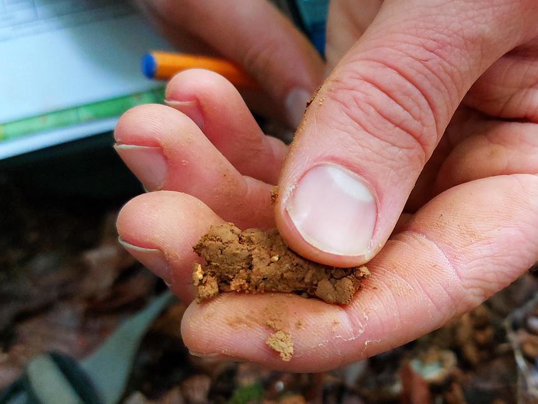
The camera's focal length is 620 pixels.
From the viewpoint of this photo, the surface at (280, 68) is 191 mm away.
The direct distance between the soil crumb on finger at (266, 267) and the orange and blue pen at (185, 62) works out to 93 mm.
Comparing the soil crumb on finger at (266, 267) with the orange and blue pen at (185, 62), the object at greater depth is the orange and blue pen.
Along the camera's viewing axis, the surface at (62, 122) is 190 mm out.
Measured from the camera, the surface at (24, 214) is 202 mm away.
The estimated depth of the surface at (205, 155) from the camera is 124 mm.
